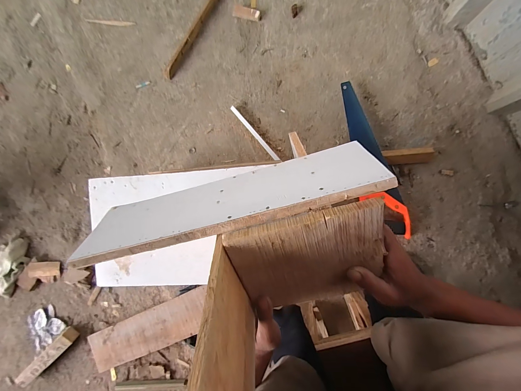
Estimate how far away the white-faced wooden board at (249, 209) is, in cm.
33.4
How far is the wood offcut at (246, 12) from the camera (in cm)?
73.0
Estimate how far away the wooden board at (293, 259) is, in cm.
30.6
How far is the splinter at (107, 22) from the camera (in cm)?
79.4
